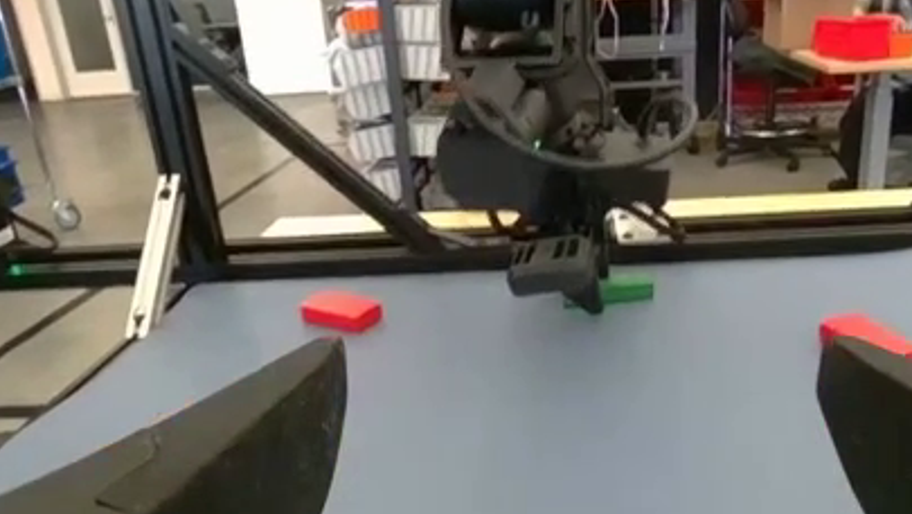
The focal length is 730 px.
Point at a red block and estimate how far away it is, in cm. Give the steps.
Pixel: (341, 312)
Edge pixels: (302, 303), (380, 318)
Span in pixels = √((380 − 302)² + (318 − 303)²) = 79 px
Actual span ≈ 6.5 cm
Distance = focal length × actual span ÷ span in pixels = 730 × 6.5 ÷ 79 = 60.1 cm
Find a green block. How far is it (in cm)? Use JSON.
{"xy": [627, 289], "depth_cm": 57.5}
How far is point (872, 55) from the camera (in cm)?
219.8
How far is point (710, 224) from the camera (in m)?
0.677
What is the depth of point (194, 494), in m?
0.066
